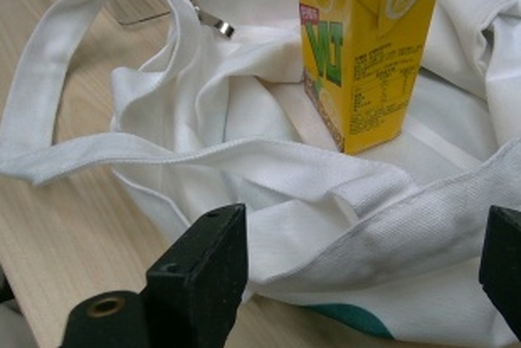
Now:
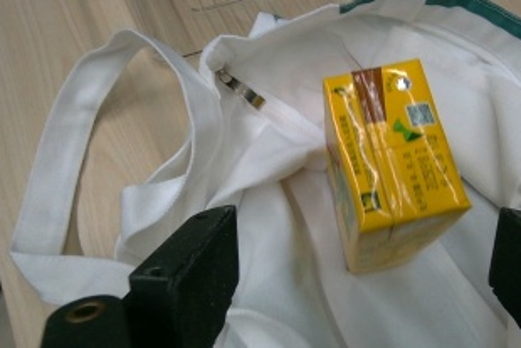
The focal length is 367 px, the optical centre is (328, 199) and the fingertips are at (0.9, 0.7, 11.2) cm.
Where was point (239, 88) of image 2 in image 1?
[209, 19]
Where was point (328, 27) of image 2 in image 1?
out of view
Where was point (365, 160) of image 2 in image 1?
out of view
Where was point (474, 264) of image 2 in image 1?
[455, 133]
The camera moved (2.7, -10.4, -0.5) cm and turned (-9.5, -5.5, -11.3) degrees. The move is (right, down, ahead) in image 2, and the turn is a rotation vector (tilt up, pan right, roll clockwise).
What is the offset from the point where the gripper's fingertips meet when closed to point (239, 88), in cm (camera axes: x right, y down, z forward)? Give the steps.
Same point in image 1: (209, 19)
Lens distortion: small
With the camera's turn undone = (209, 19) rotated by (9.5, 5.5, 11.3) degrees = (283, -77)
Parallax in y = -77 - 88 = -165 px
Pixels from centre = -77 - 199 = -276 px
Depth = (focal length × move down - pixels from centre × move ahead) / parallax = (367 × (-10.4) - (-276) × (-0.5)) / (-165) = (-3816.8 - 138) / (-165) = -3954.8 / (-165) = 24.0 cm
Right of the camera = (x - centre x) × depth / focal length = (239 - 328) × 24.0 / 367 = -5.8 cm
Down from the camera = (y - centre y) × depth / focal length = (88 - 199) × 24.0 / 367 = -7.3 cm
From the fingertips = (right, down, depth) - fingertips = (-5.8, -7.3, 24.0) - (0.9, 0.7, 11.2) = (-6.7, -8.0, 12.8) cm
Between the fingers? no
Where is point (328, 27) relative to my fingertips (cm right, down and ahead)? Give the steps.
Same point in image 1: out of view, so can't triangulate
Depth ≈ 24.0 cm
Right of the camera = (x - centre x) × depth / focal length = (328 - 328) × 24.0 / 367 = 0.0 cm
Down from the camera = (y - centre y) × depth / focal length = (27 - 199) × 24.0 / 367 = -11.2 cm
From the fingertips = (right, down, depth) - fingertips = (0.0, -11.2, 24.0) - (0.9, 0.7, 11.2) = (-0.9, -11.9, 12.8) cm
Between the fingers? no
